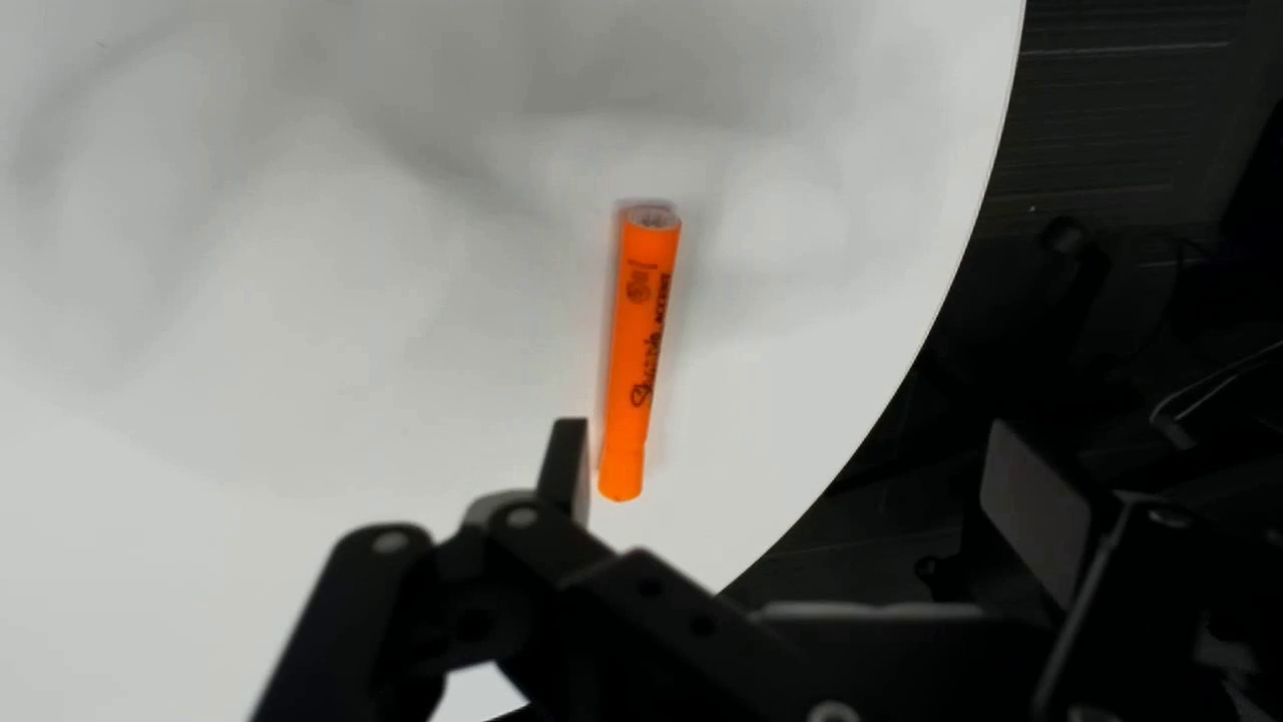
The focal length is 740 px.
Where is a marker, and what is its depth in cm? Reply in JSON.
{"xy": [636, 350], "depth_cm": 23.8}
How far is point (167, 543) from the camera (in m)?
0.284
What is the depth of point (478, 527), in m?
0.116
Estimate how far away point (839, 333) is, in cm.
28.3
